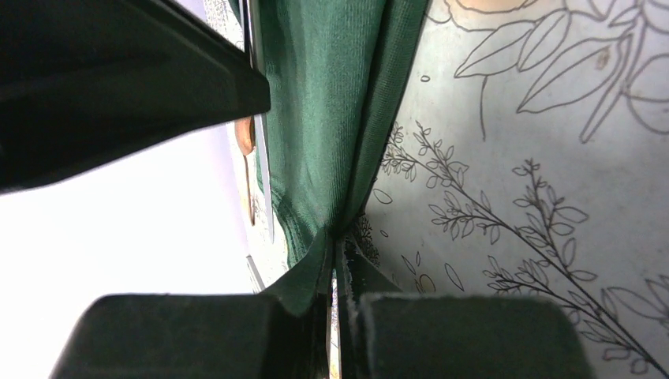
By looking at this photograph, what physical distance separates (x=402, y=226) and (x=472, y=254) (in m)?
0.03

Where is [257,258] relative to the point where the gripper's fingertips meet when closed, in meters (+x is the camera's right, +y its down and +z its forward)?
(-0.103, 0.066, 0.294)

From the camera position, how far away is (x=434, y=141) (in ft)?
0.28

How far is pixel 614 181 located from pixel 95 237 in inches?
21.34

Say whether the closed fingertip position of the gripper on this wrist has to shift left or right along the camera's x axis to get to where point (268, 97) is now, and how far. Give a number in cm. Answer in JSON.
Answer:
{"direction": "left", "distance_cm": 2.4}

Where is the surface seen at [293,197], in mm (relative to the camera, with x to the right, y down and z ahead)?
(-21, 2, 167)

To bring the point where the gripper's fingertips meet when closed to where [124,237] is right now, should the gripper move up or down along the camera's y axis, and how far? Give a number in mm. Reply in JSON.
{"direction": "down", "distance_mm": 42}

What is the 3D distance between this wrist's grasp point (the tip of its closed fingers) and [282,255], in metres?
0.16

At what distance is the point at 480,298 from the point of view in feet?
0.11

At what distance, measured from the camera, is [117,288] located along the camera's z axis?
0.49 meters

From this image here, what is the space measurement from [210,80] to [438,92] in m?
0.07

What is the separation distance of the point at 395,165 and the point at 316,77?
3.5cm

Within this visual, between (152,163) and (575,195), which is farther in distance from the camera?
(152,163)

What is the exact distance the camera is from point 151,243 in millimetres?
486

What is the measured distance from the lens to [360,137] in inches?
4.04

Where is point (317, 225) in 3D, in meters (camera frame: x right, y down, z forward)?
(-0.008, 0.013, 0.140)

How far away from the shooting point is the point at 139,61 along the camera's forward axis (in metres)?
0.09

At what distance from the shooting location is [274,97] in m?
0.15

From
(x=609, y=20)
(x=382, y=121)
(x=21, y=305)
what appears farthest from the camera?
(x=21, y=305)

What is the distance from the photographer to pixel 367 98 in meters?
0.09

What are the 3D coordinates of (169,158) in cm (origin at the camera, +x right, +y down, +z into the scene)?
(-22.3, -4.6, 45.0)

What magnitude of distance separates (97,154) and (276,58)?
2.87 inches

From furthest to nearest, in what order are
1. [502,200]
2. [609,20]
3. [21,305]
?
[21,305]
[502,200]
[609,20]

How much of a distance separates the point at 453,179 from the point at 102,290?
0.56 m

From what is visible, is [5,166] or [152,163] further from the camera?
[152,163]

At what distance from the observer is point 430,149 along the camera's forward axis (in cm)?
8.8

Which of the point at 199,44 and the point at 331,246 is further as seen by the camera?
the point at 331,246
